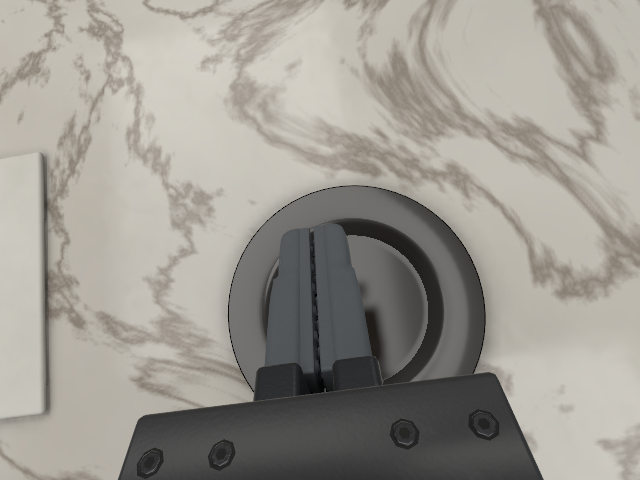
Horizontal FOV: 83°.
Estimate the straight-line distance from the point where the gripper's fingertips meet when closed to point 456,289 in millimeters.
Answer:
214

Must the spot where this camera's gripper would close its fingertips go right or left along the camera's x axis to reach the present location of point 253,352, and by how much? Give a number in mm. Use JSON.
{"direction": "left", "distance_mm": 56}

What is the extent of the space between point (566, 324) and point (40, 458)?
48.7 cm

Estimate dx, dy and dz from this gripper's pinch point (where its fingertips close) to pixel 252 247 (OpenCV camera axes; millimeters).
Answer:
(-59, 5, 196)

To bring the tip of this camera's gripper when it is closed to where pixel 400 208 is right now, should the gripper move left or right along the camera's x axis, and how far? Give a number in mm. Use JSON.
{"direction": "right", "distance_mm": 73}

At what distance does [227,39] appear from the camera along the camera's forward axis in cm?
38.2

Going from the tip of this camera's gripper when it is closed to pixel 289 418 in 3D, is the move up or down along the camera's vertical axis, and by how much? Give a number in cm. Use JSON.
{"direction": "down", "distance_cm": 3.1}

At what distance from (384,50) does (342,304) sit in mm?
344

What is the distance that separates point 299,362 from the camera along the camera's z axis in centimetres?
8.5

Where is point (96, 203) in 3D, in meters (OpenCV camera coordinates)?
(-0.228, -0.037, 0.367)

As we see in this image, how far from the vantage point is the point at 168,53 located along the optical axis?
0.386 metres

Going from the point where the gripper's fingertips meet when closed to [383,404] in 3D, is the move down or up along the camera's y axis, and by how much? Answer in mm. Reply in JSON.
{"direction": "down", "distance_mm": 28}

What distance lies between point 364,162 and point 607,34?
0.262m

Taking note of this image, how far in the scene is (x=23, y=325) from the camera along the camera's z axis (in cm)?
34.5

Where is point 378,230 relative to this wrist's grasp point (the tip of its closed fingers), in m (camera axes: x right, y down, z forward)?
(0.054, -0.010, 0.194)

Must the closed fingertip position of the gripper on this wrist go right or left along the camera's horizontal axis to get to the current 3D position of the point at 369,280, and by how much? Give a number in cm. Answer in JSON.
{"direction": "right", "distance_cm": 4.6}

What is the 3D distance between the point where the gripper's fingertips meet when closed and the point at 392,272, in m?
0.206

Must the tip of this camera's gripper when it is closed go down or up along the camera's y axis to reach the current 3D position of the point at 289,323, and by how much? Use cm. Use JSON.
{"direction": "down", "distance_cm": 2.0}

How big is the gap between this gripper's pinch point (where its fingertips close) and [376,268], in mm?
203

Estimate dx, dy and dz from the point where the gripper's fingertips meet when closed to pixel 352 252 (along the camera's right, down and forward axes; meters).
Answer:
(0.031, 0.010, 0.199)
